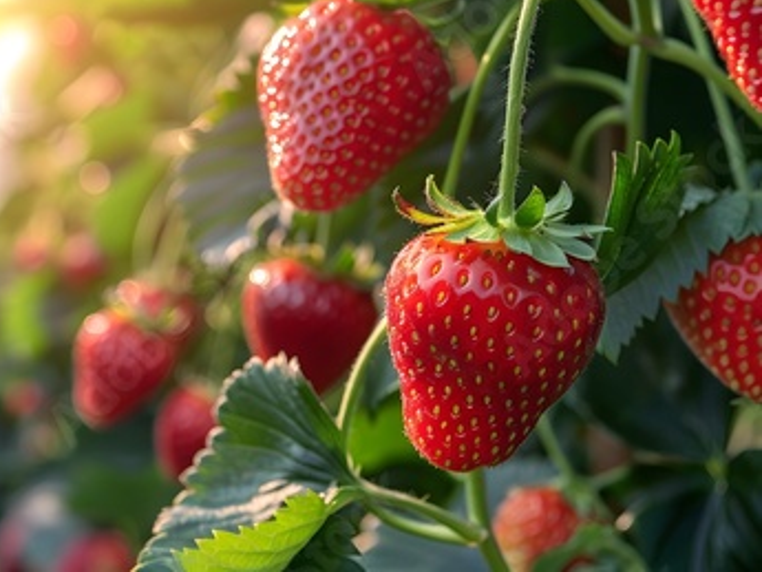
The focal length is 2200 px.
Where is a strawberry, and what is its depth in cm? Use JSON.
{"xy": [489, 323], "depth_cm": 33.5}
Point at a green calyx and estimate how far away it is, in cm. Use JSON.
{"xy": [515, 230], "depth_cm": 33.4}
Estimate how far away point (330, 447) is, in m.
0.372
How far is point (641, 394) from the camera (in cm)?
43.2
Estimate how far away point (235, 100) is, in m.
0.454
